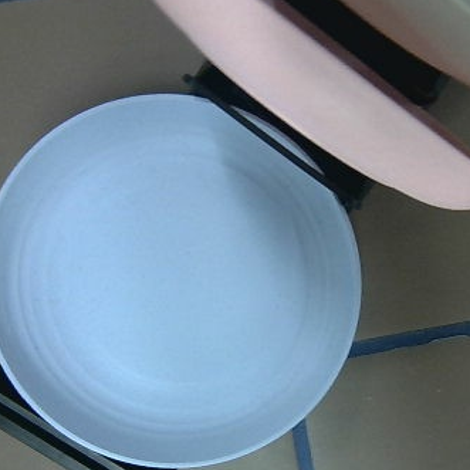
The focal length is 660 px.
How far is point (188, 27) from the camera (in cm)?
21.0
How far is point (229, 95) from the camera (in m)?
0.351
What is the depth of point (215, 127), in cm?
36.6
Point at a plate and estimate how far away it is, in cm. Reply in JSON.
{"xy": [171, 273], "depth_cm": 38.7}
